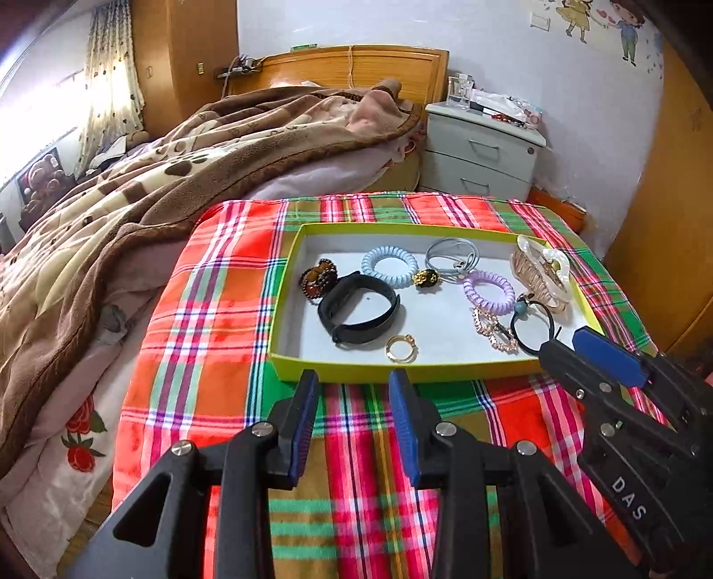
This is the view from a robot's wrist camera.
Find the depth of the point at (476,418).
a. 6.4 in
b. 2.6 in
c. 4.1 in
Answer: a. 6.4 in
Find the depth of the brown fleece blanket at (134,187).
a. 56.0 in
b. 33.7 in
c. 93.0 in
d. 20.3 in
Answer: d. 20.3 in
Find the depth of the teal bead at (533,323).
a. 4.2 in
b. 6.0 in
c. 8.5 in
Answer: c. 8.5 in
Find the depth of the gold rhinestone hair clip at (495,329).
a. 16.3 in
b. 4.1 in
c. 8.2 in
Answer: c. 8.2 in
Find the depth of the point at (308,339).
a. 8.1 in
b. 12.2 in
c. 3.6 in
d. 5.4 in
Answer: a. 8.1 in
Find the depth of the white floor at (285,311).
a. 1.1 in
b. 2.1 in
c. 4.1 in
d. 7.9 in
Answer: d. 7.9 in
